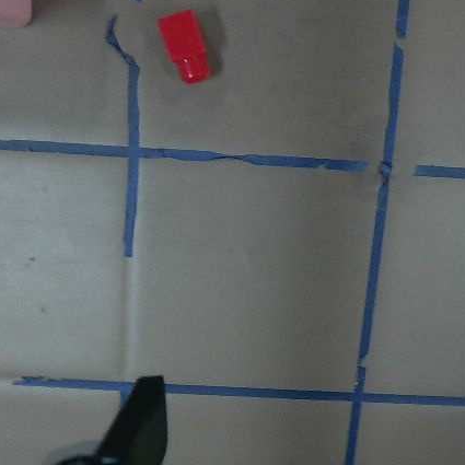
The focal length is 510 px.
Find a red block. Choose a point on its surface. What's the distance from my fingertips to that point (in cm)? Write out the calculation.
Where the fingertips would meet: at (317, 385), depth ≈ 16.0 cm
Red block: at (179, 27), depth ≈ 42.7 cm
Ahead = object depth − fingertip depth = 42.7 − 16.0 = 26.7 cm
Right of the fingertips ≈ -9.6 cm
Down from the fingertips ≈ -20.4 cm
Distance = √(ahead² + right² + down²) = √(26.7² + (-9.6)² + (-20.4)²) = 34.9 cm
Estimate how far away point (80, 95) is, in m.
0.466
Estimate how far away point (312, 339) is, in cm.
51.8
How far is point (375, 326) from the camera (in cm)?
51.8
